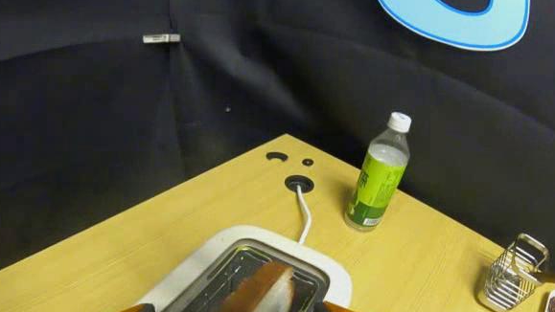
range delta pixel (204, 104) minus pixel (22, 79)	0.397 metres
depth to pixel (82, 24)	0.562 metres
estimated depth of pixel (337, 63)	0.637 metres
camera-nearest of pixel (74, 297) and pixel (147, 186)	pixel (74, 297)
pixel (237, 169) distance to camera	0.612 metres
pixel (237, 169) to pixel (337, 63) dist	0.333 metres
